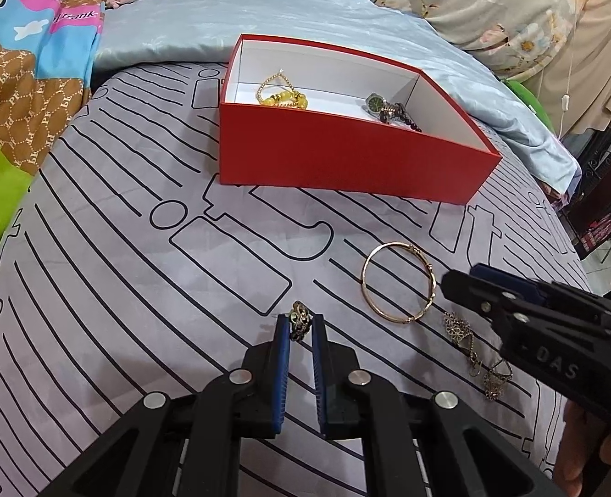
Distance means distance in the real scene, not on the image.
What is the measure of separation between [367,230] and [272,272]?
77mm

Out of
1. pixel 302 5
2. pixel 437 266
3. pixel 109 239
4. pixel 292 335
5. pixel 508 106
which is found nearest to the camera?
pixel 292 335

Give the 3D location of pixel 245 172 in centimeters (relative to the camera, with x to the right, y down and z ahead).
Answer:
(-4.2, -5.2, 18.8)

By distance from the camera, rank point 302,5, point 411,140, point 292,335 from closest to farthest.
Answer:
point 292,335 < point 411,140 < point 302,5

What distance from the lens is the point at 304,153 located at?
0.18 metres

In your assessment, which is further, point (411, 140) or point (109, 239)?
point (411, 140)

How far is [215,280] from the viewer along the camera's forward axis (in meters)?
0.15

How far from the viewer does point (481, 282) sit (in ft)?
0.44

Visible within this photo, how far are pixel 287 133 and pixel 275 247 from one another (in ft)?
0.23

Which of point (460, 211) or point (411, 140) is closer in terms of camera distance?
point (411, 140)

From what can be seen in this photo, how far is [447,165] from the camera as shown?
0.20m

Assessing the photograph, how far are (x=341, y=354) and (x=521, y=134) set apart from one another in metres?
0.63

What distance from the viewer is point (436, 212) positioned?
0.748 ft

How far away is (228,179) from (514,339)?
192mm

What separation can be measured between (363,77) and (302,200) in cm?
21.4

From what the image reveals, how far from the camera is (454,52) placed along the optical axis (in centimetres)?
76.6

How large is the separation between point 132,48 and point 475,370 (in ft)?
1.65

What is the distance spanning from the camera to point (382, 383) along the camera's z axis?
0.246ft

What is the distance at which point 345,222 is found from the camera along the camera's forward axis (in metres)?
0.20

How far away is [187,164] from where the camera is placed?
19.8cm

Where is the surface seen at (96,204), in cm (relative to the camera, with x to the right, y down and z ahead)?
(-14.9, -3.2, 15.9)

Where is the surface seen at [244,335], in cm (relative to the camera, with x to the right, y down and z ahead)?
(-3.2, 4.6, 14.2)

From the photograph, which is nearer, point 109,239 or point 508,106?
point 109,239
